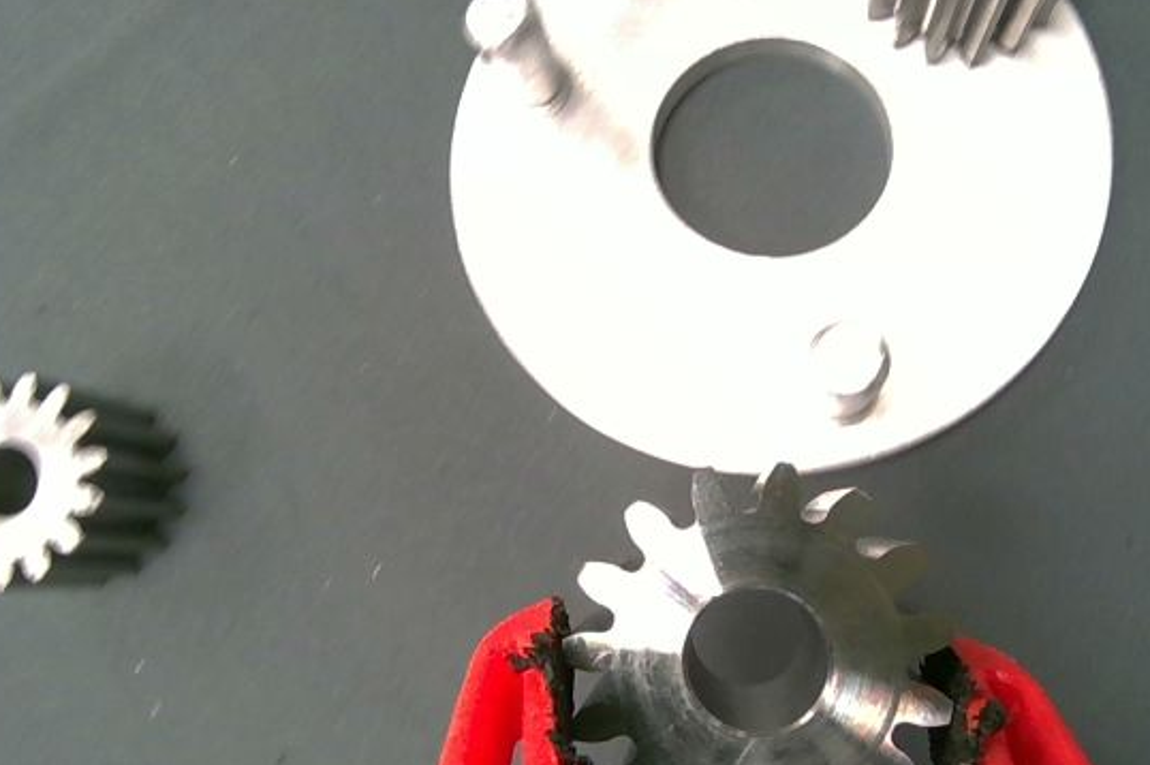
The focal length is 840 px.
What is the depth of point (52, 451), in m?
0.16
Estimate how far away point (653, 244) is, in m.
0.17
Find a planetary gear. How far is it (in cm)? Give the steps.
Position in the image: (71, 471)
Edges: (76, 394), (76, 582)
Size in pixels = 582 - 394 = 188 px
Actual size ≈ 3.7 cm
Depth = focal length × actual size / size in pixels = 840 × 3.7 / 188 = 16.5 cm
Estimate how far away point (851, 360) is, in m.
0.14
